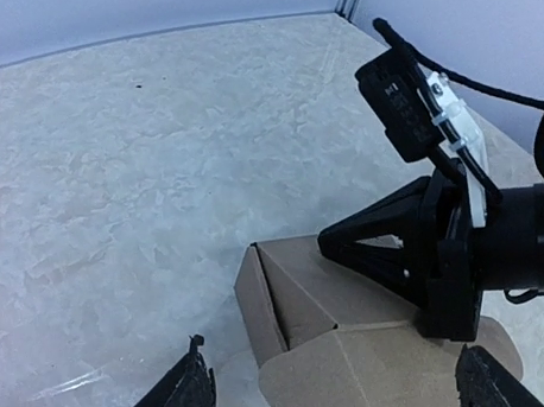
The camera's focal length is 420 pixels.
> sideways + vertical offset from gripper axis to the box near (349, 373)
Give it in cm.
right 0.8, down 6.8
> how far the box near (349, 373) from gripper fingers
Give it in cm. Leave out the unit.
8.4
